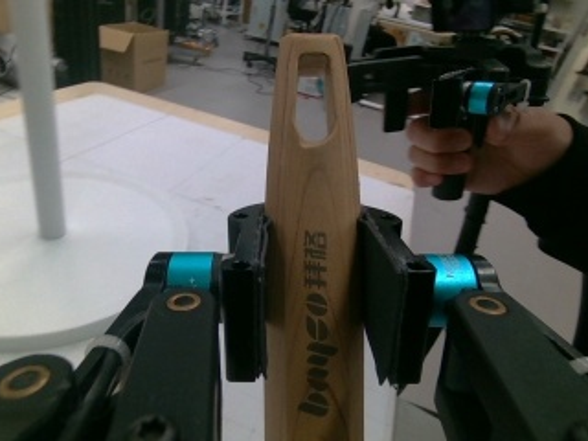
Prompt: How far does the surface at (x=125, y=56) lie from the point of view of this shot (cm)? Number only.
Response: 230.3

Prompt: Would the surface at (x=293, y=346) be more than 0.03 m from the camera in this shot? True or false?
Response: true

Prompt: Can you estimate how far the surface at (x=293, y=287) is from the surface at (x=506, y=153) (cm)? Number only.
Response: 27.2

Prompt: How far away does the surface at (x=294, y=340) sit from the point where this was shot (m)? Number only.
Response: 0.082

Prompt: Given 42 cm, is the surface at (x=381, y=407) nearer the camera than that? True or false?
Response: true

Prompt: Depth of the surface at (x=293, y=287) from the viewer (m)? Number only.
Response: 0.084

